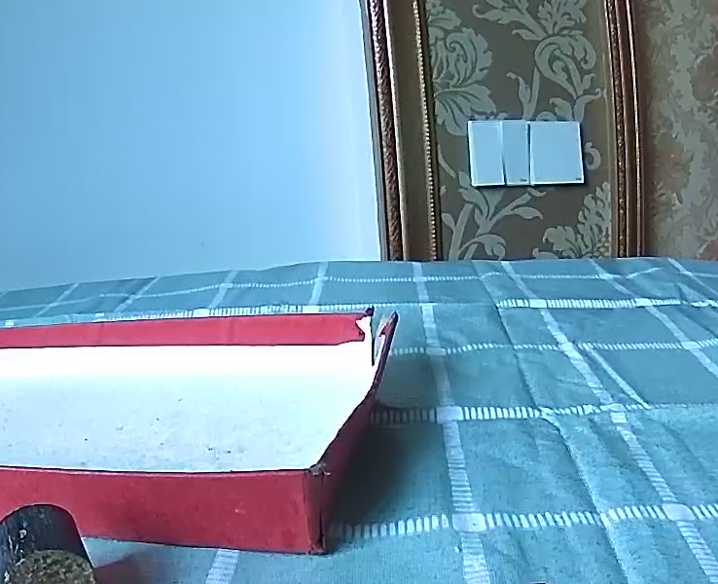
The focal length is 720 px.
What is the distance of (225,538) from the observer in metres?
0.257

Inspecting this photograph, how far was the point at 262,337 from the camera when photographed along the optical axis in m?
0.437

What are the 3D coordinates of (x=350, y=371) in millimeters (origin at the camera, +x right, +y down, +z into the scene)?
(-5, 46, 425)

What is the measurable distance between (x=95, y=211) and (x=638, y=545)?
85.0 cm

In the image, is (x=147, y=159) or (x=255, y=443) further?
(x=147, y=159)

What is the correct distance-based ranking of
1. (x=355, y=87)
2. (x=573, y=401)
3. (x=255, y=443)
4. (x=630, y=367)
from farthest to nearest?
(x=355, y=87)
(x=630, y=367)
(x=573, y=401)
(x=255, y=443)

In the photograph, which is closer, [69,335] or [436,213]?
[69,335]

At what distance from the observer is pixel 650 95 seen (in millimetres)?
1080

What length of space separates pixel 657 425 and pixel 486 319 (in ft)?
0.666

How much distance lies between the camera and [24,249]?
92.0 cm

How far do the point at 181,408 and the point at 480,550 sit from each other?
7.92 inches

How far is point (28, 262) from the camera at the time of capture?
924 millimetres

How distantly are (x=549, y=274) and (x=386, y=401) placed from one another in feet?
1.098

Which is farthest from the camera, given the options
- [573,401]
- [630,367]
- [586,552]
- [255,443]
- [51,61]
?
[51,61]

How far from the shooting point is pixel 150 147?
0.938 m

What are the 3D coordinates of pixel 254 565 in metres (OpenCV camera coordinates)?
(-0.037, 0.099, 0.250)

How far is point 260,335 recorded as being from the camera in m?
0.437

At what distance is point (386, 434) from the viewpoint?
1.164 feet

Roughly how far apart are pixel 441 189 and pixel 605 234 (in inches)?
10.67

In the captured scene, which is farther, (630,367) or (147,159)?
(147,159)

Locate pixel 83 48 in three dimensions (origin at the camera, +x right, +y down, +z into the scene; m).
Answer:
(-0.355, -0.339, 0.891)

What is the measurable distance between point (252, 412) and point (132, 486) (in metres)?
0.136

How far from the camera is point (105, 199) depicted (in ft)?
3.070
